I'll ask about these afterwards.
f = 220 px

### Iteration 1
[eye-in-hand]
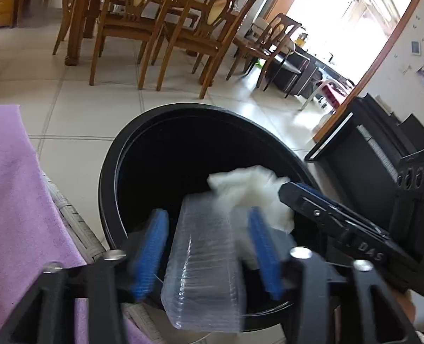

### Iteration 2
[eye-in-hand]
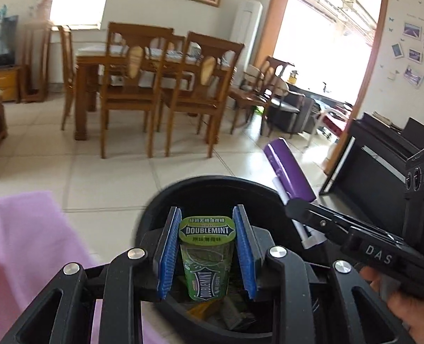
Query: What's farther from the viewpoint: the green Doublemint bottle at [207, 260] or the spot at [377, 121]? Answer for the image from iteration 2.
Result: spot at [377, 121]
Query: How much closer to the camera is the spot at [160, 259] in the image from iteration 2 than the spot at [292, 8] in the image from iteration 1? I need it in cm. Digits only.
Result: 274.9
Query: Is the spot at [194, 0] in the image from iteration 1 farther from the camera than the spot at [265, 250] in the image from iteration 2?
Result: yep
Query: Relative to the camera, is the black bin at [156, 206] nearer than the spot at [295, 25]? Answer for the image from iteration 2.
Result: yep
